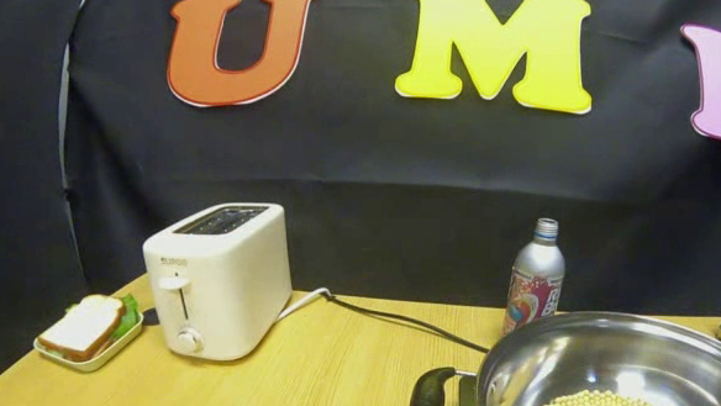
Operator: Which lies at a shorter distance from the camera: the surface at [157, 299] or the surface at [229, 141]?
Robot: the surface at [157, 299]
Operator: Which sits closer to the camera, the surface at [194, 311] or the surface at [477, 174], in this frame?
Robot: the surface at [194, 311]
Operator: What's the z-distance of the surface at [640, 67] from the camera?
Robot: 559 mm
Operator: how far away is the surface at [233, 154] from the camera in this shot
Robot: 713 mm
